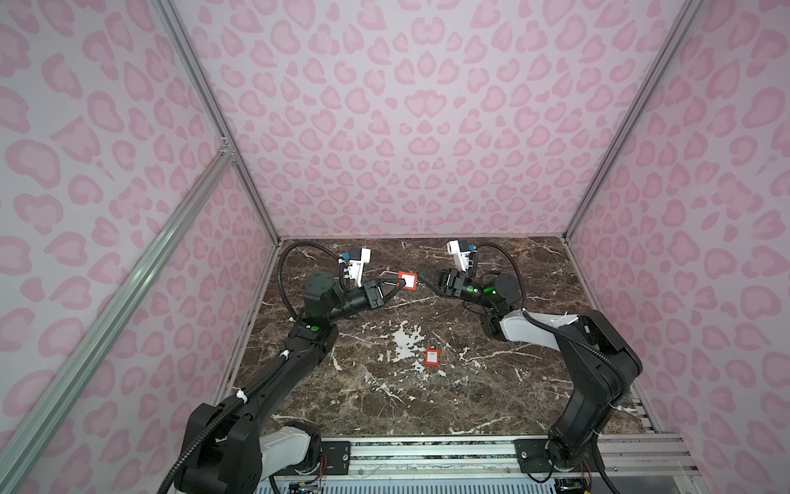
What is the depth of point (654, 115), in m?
0.84
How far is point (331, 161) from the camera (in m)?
1.02
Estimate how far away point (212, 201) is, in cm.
89.9
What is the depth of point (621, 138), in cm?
92.6
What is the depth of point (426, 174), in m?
1.06
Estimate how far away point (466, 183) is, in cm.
108.9
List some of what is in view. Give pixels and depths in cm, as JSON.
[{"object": "aluminium diagonal frame bar", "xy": [99, 325], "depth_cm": 54.6}]
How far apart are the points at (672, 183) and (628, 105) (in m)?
0.27
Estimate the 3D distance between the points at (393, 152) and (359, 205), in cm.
24.8
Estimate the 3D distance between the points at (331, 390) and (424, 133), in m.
0.80
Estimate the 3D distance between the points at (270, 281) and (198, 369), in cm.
35.3
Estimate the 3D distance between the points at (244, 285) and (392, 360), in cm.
58.0
